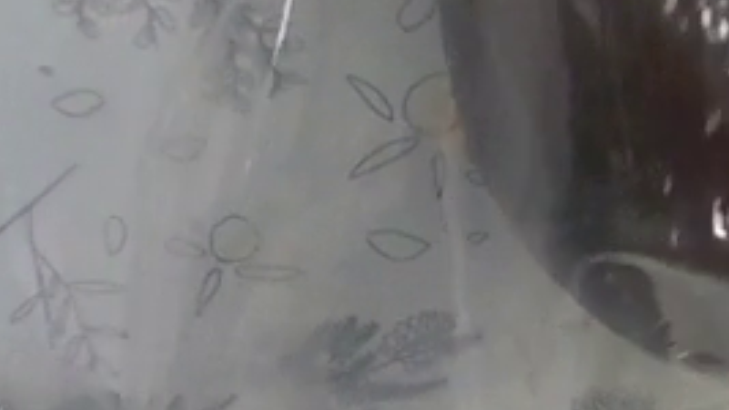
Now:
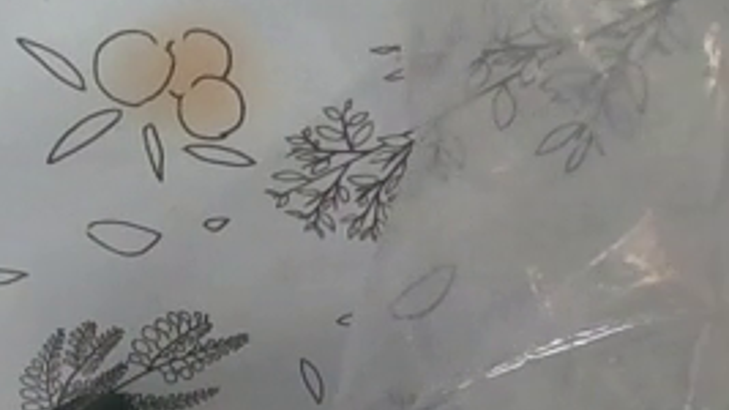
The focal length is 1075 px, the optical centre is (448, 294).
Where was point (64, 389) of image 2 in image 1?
[318, 374]
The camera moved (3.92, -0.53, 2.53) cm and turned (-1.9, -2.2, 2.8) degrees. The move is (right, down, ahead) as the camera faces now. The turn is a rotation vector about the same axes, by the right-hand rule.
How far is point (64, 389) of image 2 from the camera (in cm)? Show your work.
In image 1: (318, 374)
Lens distortion: small
Without the rotation = (318, 374) rotated by (1.9, 2.2, -2.8) degrees = (363, 343)
Disparity in x = 363 - 64 = 299 px
Pixels from centre = 363 - 448 = -85 px
Depth = (focal length × move right - pixels from centre × move ahead) / disparity = (1075 × 3.92 - (-85) × 2.53) / 299 = (4214 - (-215.05)) / 299 = 4429.05 / 299 = 14.8 cm
